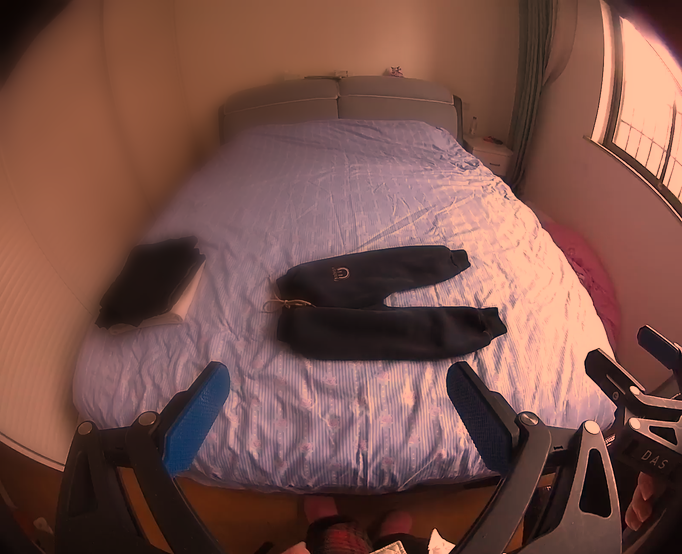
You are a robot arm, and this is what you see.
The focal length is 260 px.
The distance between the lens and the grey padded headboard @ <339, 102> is 156.3 centimeters.
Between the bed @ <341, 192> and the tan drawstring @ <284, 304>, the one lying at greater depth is the bed.
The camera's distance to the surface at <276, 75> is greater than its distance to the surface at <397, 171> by 50.3 centimeters.
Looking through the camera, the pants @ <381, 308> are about 58.4 centimeters away.
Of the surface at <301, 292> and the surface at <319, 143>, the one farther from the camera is the surface at <319, 143>.
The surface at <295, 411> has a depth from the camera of 46.4 centimeters.
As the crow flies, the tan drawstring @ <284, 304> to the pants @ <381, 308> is 22.2 centimeters.
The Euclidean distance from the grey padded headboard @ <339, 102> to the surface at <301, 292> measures 168.0 centimeters.
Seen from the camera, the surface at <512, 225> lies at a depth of 81.1 centimeters.
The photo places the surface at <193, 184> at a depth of 117.3 centimeters.
